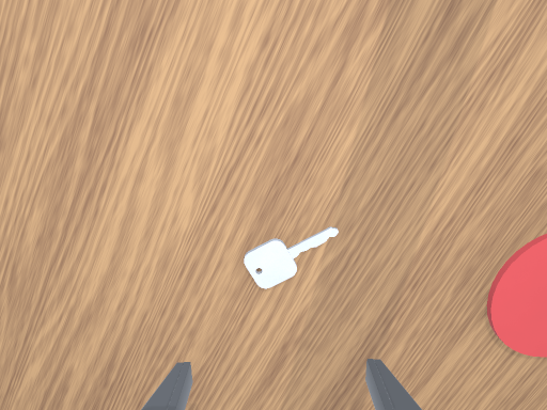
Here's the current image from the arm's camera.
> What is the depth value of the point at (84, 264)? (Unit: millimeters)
194 millimeters.
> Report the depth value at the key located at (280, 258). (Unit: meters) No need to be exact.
0.19 meters.
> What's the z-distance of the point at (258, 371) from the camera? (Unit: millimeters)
222 millimeters.
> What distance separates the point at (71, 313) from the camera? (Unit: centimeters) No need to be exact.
20 centimeters.
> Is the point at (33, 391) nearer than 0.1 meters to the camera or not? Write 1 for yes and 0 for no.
0
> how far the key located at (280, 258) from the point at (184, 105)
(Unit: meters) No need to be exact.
0.10 meters.
